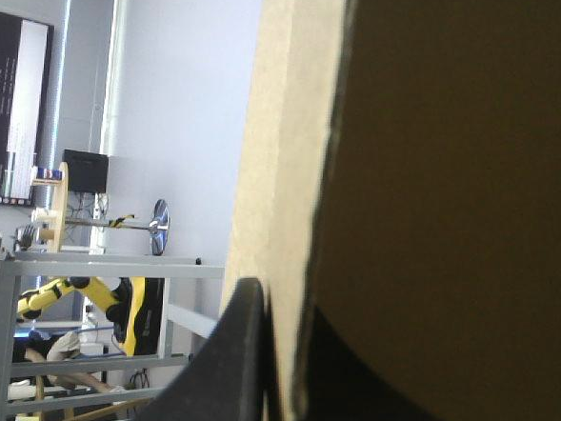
Is pixel (342, 420) at less than 4.2 centimeters from the camera?
Answer: no
Tell me the distance between the camera and pixel (183, 410). Report lengths in cm. Answer in a sentence.
Answer: Seen from the camera, pixel (183, 410) lies at a depth of 6.7 centimeters.
How far does pixel (373, 393) lie from the point of view of this shot in cm? Tell me briefly.
Answer: The z-distance from the camera to pixel (373, 393) is 7.1 centimeters.
Compare the depth of pixel (245, 306) and pixel (362, 404). Which is farther? Answer in a sentence.
Answer: Out of pixel (245, 306) and pixel (362, 404), the one further from the camera is pixel (245, 306).
What distance is pixel (350, 406) from the camera at in cm? Answer in a sentence.
Answer: In this image, the depth of pixel (350, 406) is roughly 6.8 centimeters.
how far pixel (183, 410) from pixel (350, 406)
Report lengths in cm. Answer in a sentence.
Answer: A string stretched from pixel (183, 410) to pixel (350, 406) would measure 2.3 centimeters.
how far pixel (373, 393) from pixel (245, 306)
Report lengths in cm. Tell me briefly.
Answer: The Euclidean distance from pixel (373, 393) to pixel (245, 306) measures 3.7 centimeters.
